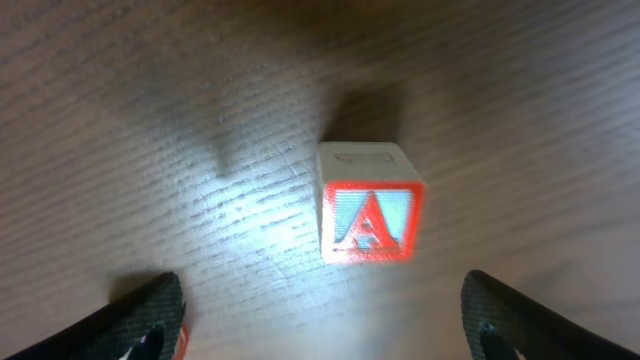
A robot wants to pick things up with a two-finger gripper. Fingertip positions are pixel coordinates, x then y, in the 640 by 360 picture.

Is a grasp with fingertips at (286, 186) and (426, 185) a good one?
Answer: Yes

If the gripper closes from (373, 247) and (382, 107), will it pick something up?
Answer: Yes

